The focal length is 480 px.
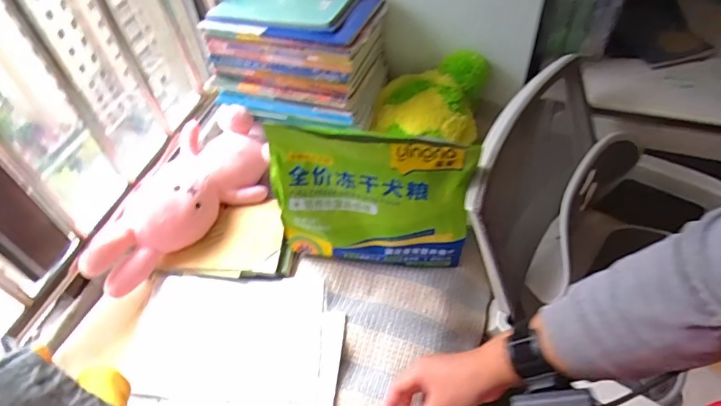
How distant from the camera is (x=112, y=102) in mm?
833

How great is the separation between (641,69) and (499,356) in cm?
85.7

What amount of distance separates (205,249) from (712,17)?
1298 mm

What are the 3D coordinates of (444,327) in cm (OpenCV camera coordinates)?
(13.5, 20.1, 77.1)

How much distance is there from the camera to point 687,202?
100.9 centimetres

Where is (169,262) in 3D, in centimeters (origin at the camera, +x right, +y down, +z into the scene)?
(-33.5, 10.5, 83.7)

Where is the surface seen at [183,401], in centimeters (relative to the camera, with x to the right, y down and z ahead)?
(-25.2, 28.2, 68.0)

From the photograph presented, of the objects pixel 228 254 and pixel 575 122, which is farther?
pixel 575 122

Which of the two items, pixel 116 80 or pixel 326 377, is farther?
pixel 116 80

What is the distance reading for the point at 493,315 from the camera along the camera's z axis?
2.750 ft

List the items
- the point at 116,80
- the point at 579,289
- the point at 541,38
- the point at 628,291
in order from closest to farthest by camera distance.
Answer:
the point at 628,291 < the point at 579,289 < the point at 116,80 < the point at 541,38

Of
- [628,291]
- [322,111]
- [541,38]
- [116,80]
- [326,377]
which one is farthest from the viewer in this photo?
[541,38]

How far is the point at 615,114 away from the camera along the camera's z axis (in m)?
1.001

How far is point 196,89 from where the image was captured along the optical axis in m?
1.003

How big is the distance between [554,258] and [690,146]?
440 millimetres

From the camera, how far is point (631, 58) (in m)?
1.044

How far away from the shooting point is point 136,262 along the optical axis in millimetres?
801

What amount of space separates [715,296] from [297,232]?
1.947 ft

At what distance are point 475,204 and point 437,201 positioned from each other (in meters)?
0.063

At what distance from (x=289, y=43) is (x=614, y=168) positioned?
711 millimetres

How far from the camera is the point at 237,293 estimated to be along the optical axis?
816mm

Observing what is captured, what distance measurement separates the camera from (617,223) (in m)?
1.114

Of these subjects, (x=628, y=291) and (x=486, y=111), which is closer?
(x=628, y=291)
